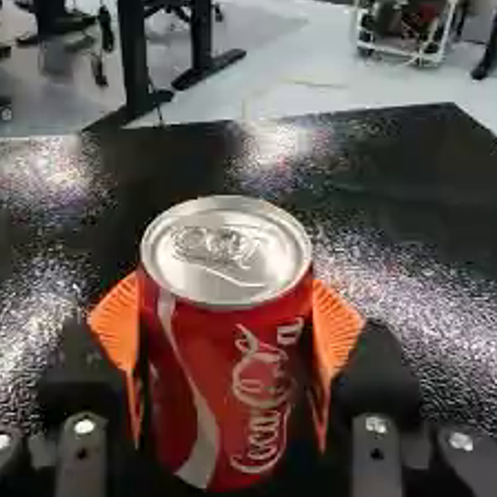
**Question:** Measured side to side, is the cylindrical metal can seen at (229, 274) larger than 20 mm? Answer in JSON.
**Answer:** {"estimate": true}

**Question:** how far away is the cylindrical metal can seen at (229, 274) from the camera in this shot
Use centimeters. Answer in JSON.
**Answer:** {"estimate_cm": 16}

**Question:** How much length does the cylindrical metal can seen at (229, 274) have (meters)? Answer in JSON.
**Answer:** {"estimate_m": 0.10}

